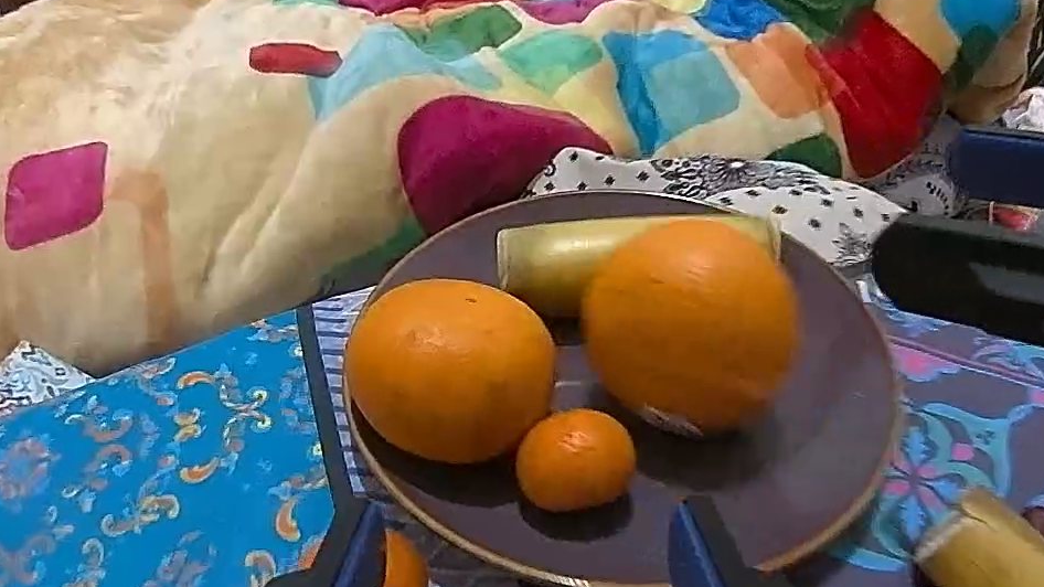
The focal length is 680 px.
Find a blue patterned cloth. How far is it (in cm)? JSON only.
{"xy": [87, 492], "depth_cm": 20.4}
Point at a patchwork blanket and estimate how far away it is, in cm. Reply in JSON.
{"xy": [418, 95], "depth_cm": 42.0}
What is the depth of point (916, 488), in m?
0.206
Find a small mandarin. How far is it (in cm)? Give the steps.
Location: (575, 461)
Edges: (514, 472), (634, 449)
Size in the image = sqrt((634 - 514)^2 + (472 - 449)^2) = 122 px
Physical size ≈ 3.3 cm
Depth = focal length * physical size / size in the image = 680 * 3.3 / 122 = 18.4 cm
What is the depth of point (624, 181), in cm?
40.1
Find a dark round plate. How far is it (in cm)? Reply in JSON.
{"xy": [816, 470], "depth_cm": 19.8}
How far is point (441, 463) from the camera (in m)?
0.203
